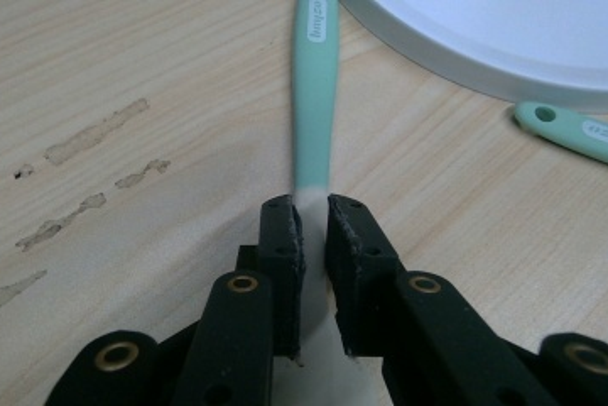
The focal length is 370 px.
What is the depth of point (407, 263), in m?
0.113
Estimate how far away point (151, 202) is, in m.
0.119
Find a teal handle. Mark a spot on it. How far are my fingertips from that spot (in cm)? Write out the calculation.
Where the fingertips would meet: pixel (310, 227), depth ≈ 11.4 cm
Teal handle: pixel (603, 141), depth ≈ 12.6 cm
Forward = object depth − fingertip depth = 12.6 − 11.4 = 1.2 cm
Right of the fingertips ≈ 10.3 cm
Down from the fingertips ≈ -2.9 cm
Total distance = √(forward² + right² + down²) = √(1.2² + 10.3² + (-2.9)²) = 10.8 cm
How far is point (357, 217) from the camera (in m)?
0.087
